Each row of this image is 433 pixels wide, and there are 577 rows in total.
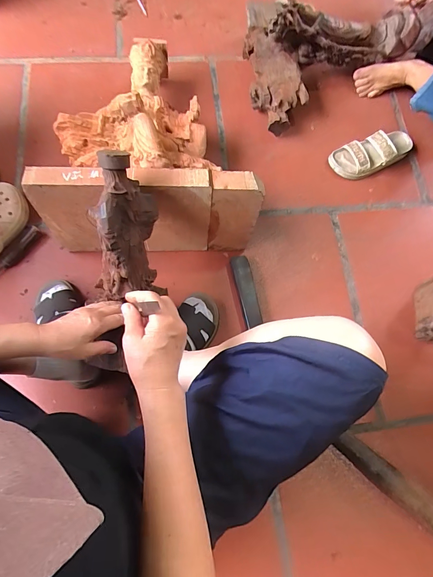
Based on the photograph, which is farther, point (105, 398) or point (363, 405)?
point (105, 398)

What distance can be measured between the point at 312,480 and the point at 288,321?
16.01 inches

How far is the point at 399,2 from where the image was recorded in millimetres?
867

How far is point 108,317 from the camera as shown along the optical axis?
1.649ft

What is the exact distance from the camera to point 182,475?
1.019 feet

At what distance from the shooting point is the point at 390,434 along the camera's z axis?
2.239 ft

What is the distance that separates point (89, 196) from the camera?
571 mm

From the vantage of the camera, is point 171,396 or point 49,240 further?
point 49,240

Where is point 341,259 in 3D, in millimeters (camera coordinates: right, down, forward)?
(306, -71, 793)

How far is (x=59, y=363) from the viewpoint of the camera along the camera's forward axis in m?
0.564

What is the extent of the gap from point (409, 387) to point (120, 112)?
88.2 centimetres

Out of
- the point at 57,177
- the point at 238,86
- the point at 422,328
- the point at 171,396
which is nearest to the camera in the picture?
the point at 171,396

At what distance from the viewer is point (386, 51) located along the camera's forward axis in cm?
87.6

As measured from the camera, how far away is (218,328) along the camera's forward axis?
70.6 centimetres

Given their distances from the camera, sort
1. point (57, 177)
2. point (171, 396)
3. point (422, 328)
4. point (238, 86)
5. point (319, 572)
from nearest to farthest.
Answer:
point (171, 396), point (57, 177), point (319, 572), point (422, 328), point (238, 86)

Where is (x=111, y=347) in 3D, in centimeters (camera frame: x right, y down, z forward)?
(-16.9, 9.6, 52.1)

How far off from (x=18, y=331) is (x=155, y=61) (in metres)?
0.761

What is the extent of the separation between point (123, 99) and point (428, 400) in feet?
3.104

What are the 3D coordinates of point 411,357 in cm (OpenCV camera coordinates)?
(43.6, 15.4, 72.4)

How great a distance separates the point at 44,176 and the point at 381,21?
0.942 meters

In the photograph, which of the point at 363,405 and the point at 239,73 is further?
the point at 239,73

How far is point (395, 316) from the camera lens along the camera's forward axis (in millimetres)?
757

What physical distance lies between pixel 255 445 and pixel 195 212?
0.430 m
